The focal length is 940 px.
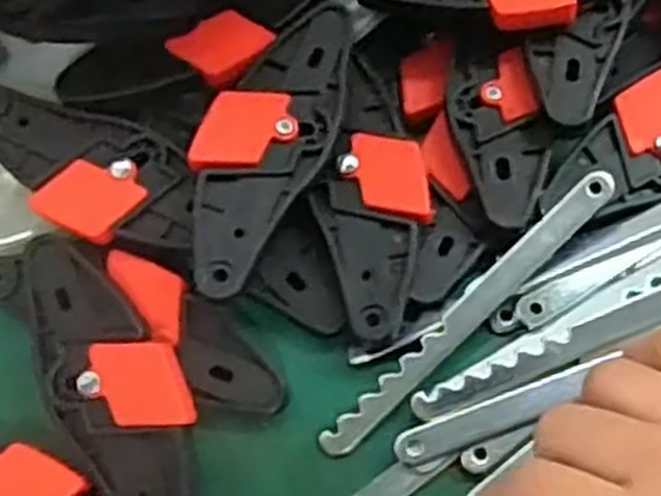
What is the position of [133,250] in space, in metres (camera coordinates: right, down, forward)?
(-0.075, 0.001, 0.371)

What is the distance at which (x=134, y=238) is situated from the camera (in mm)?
370

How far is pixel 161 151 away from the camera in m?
0.373

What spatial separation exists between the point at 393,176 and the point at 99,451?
149mm

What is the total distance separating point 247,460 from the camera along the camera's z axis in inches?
14.05

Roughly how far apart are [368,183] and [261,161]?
0.137 ft

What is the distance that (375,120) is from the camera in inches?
15.07

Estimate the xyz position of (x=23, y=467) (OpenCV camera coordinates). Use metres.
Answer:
(-0.109, 0.079, 0.350)

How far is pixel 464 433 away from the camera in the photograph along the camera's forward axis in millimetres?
344

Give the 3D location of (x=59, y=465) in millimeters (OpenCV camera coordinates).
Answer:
(-97, 79, 351)

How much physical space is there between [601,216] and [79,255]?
0.655 feet

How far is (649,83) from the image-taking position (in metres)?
0.378

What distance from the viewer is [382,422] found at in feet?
1.159

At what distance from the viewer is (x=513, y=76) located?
0.378m

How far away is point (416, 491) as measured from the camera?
0.345m

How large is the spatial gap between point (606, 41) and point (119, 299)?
213 mm

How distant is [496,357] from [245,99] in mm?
137
